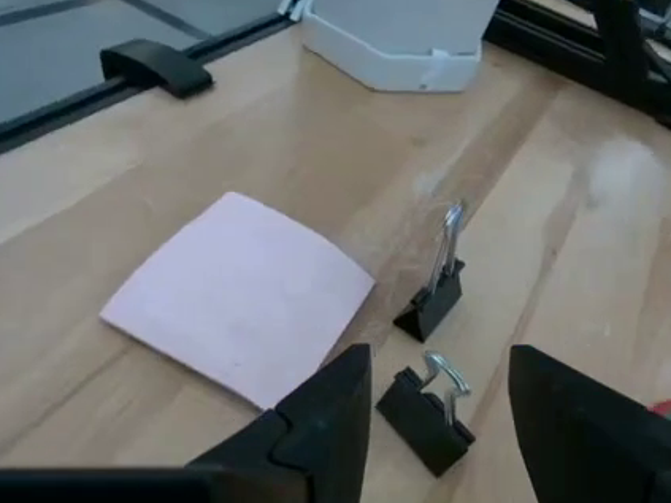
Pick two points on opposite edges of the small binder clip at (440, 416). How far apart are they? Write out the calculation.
True size ≈ 3.1 cm
Endpoints: (401, 372), (467, 447)
Size in the image = √((467 - 401)² + (447 - 372)²) = 100 px
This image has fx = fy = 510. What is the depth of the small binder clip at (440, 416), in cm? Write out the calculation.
Depth = focal length × true size / size in the image = 510 × 3.1 / 100 = 15.8 cm
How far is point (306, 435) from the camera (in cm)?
6.6
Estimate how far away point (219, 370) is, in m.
0.170
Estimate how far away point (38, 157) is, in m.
0.223
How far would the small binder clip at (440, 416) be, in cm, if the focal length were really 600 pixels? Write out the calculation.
Depth = focal length × true size / size in the image = 600 × 3.1 / 100 = 18.6 cm
